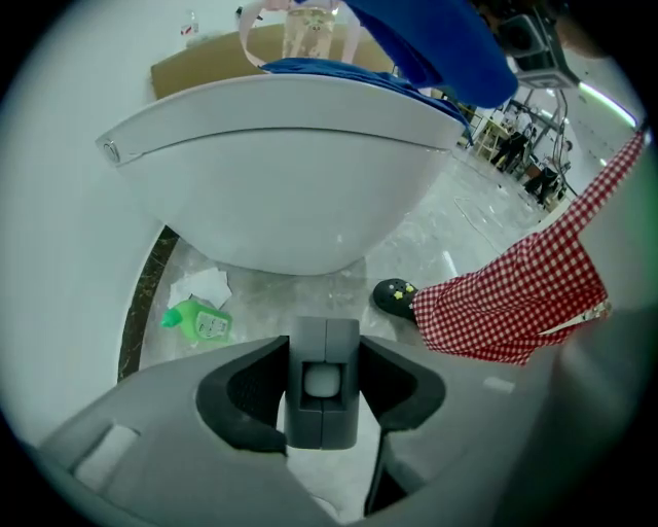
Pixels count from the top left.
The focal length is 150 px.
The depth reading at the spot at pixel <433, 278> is 54.9 cm.
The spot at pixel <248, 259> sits 44.2 cm from the camera.
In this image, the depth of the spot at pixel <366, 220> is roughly 26.8 cm.
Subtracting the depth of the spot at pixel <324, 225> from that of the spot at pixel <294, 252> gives 9.5 cm.
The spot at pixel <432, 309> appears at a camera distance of 35.6 cm.
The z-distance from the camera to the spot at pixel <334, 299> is 49.1 cm.
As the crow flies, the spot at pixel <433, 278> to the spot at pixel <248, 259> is 68.2 cm.
